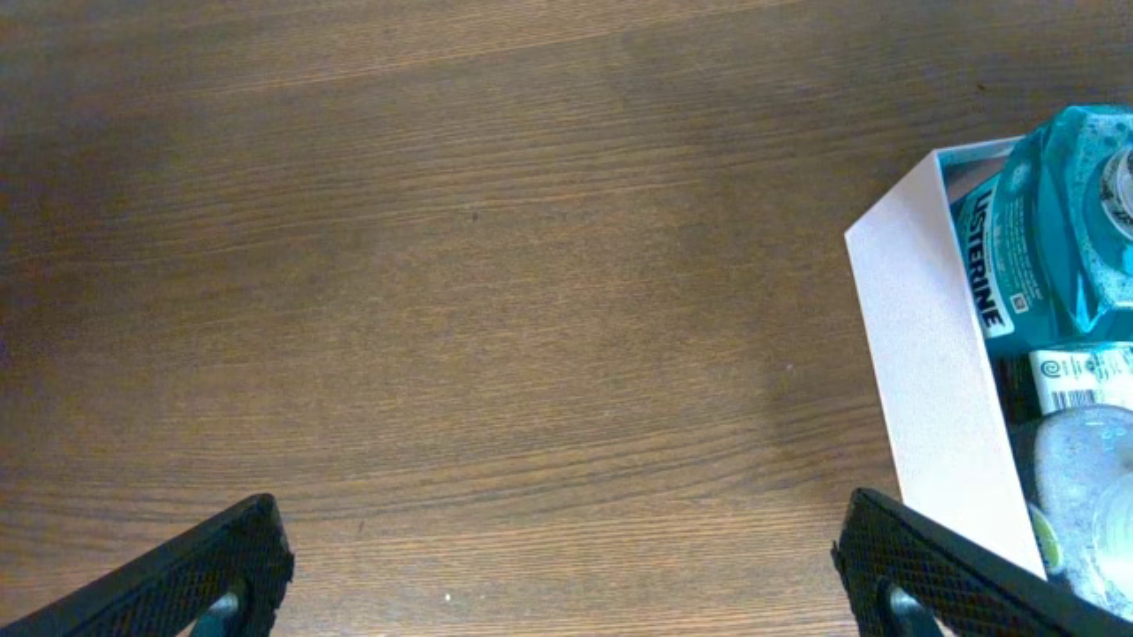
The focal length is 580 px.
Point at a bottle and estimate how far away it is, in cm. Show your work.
Location: (1045, 220)
Edge pixels: (1042, 128), (1042, 347)
Span in the image = 347 - 128 = 219 px
True span: about 7.3 cm
Depth = focal length * true span / span in the image = 580 * 7.3 / 219 = 19.3 cm
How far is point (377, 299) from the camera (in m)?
0.334
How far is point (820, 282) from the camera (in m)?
0.307
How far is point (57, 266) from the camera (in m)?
0.363
